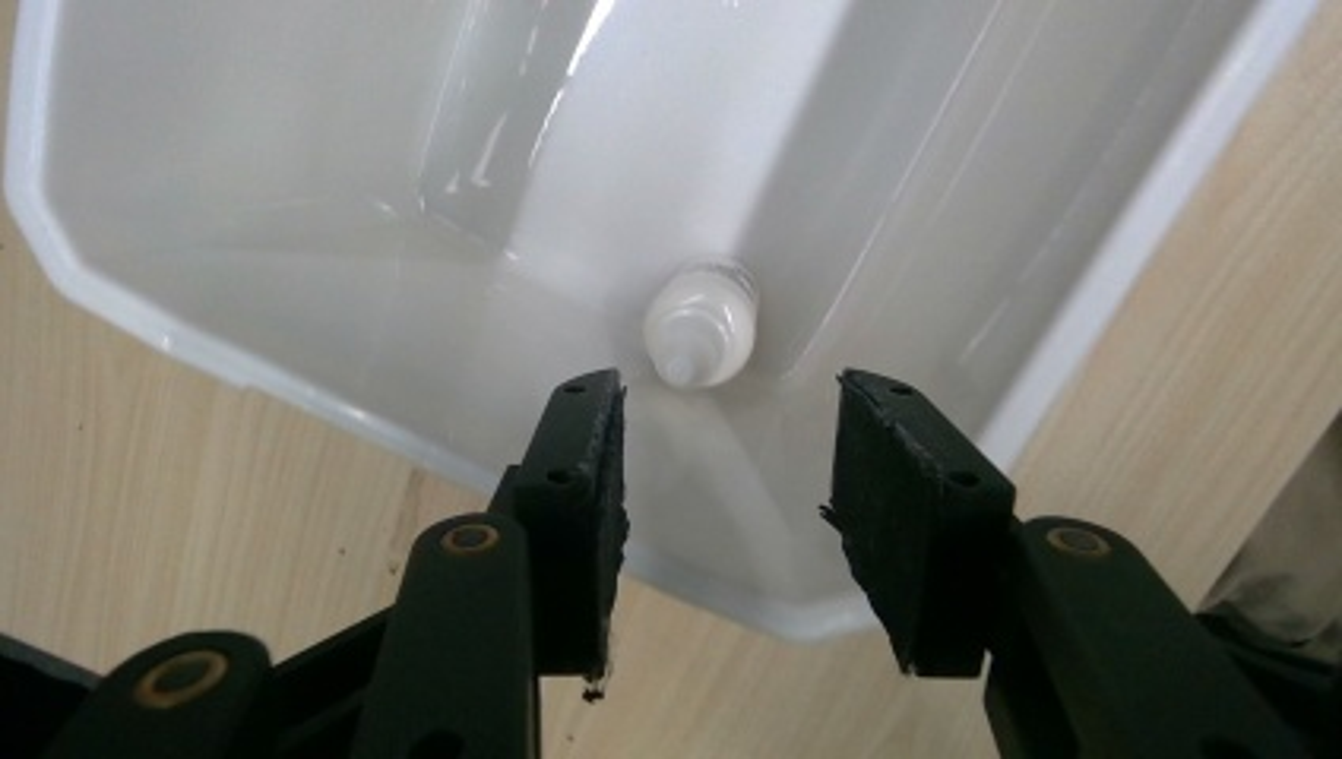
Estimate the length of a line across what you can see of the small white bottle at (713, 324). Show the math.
Real size ≈ 3.0 cm
Opposite edges: (644, 324), (754, 324)
Size in the image = 754 − 644 = 110 px
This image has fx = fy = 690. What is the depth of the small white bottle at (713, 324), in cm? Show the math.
Distance from the camera = focal length × real size / size in the image = 690 × 3.0 / 110 = 18.8 cm
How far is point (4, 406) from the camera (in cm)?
29.7
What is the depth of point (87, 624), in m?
0.325
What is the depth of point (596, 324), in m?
0.239
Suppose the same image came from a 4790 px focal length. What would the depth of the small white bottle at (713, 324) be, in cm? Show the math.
Distance from the camera = focal length × real size / size in the image = 4790 × 3.0 / 110 = 130.6 cm
